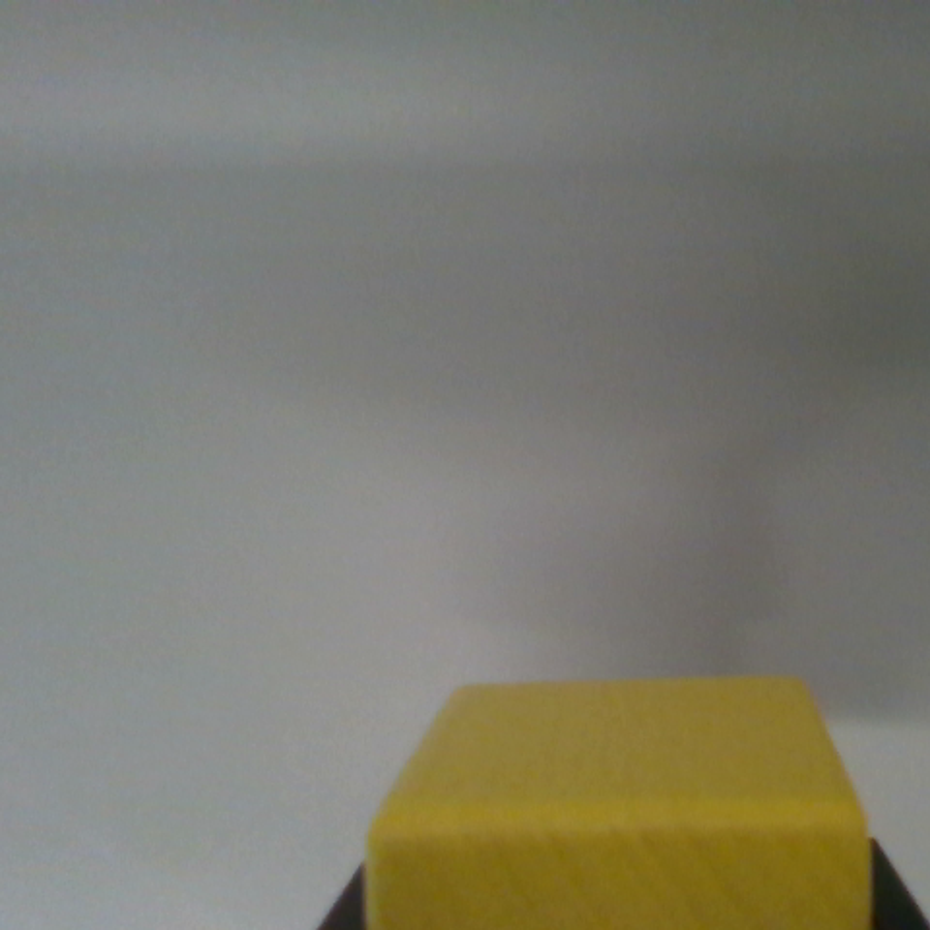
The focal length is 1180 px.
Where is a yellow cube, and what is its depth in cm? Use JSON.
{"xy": [679, 803], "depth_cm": 9.9}
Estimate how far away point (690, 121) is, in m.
0.176
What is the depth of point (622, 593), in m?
0.185
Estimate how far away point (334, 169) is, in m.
0.180
